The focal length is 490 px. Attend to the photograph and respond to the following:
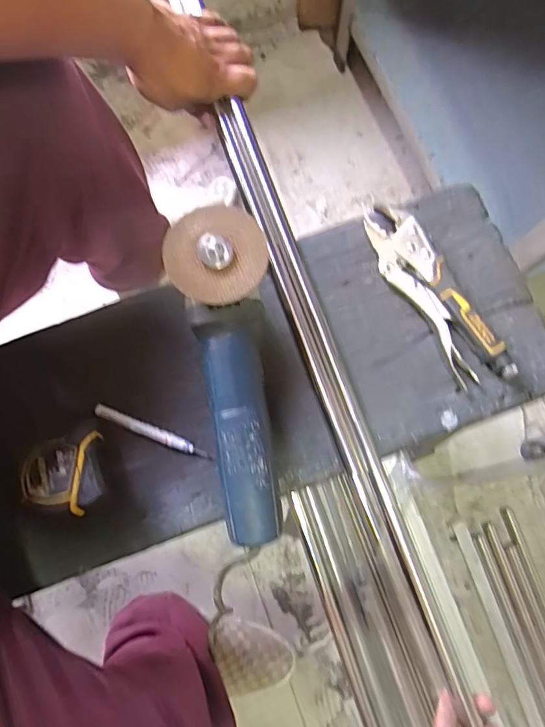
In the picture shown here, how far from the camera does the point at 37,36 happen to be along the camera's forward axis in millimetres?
364

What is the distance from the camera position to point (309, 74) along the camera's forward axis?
0.990 m

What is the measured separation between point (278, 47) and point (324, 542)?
96.6 cm

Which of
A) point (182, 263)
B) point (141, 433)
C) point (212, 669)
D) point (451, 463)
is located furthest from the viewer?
point (451, 463)

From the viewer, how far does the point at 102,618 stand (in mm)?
816

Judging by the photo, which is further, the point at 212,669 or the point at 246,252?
the point at 212,669

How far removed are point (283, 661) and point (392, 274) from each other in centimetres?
63.3

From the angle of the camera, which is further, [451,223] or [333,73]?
[333,73]

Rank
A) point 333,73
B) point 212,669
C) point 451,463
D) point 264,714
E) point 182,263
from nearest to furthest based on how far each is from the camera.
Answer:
point 182,263
point 212,669
point 264,714
point 451,463
point 333,73

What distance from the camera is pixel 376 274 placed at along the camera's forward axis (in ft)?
1.680

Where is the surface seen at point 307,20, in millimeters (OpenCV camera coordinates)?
(71, -700, 992)

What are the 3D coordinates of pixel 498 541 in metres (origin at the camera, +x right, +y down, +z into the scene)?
(0.382, 0.300, 0.821)

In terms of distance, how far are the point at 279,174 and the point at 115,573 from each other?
0.795 m

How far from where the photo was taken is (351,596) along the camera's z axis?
812 mm

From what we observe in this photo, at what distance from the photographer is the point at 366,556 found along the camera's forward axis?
2.652ft

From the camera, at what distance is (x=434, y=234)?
20.65 inches

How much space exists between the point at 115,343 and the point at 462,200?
1.301ft

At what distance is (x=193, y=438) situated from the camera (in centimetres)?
47.9

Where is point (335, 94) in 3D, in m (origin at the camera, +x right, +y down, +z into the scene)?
(0.130, -0.551, 0.996)

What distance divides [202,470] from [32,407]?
0.571 ft

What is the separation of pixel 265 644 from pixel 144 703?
0.430 meters

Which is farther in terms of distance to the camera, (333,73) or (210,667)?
(333,73)

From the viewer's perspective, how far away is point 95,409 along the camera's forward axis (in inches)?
18.87
